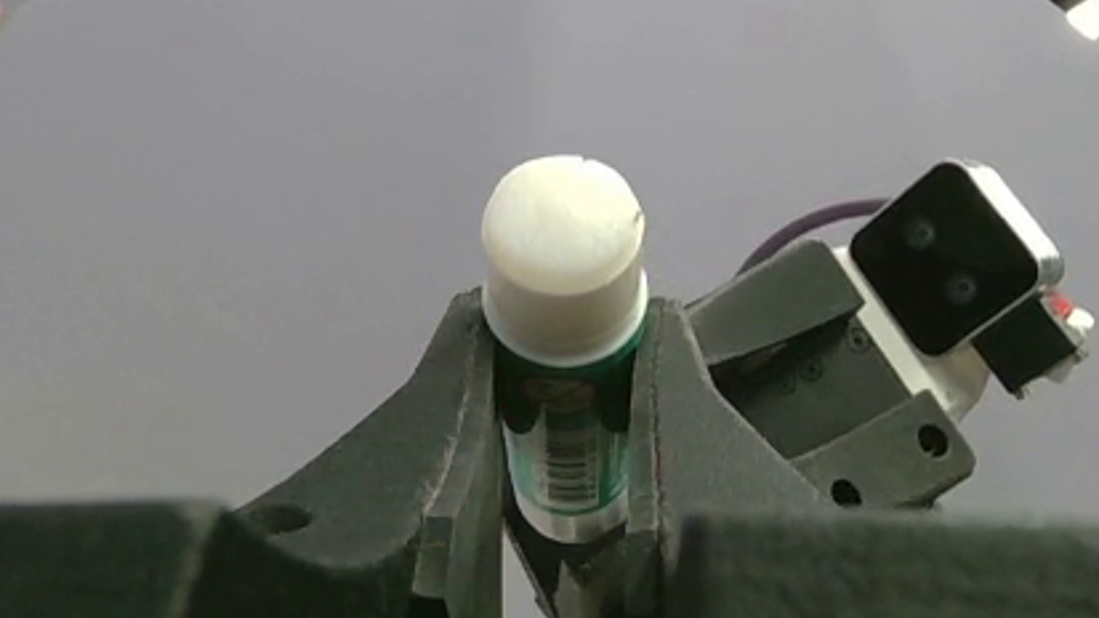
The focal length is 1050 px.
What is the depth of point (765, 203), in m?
0.820
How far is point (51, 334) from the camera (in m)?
0.845
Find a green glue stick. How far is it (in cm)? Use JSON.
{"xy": [560, 222], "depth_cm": 11.4}
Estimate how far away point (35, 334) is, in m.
0.846
